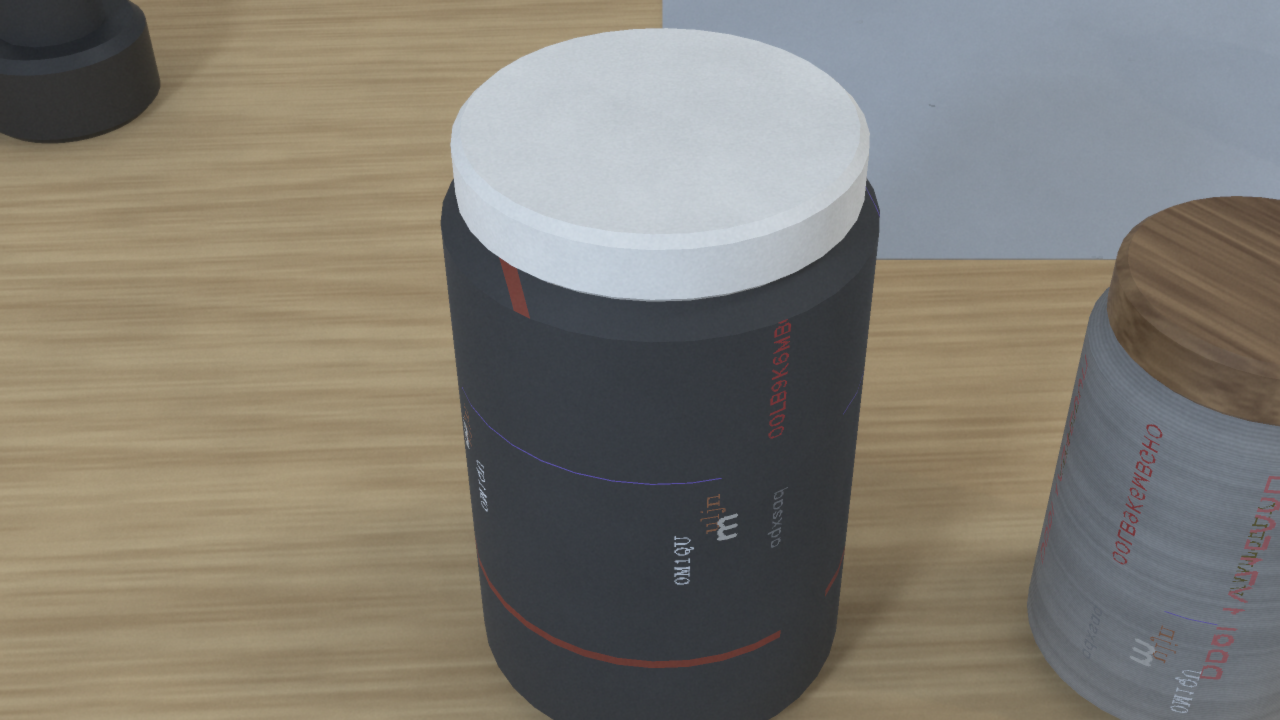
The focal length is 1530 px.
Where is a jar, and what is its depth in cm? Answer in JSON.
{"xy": [660, 367], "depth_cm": 28.4}
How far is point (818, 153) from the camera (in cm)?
29.2
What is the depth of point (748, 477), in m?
0.31
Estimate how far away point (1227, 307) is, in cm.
30.7
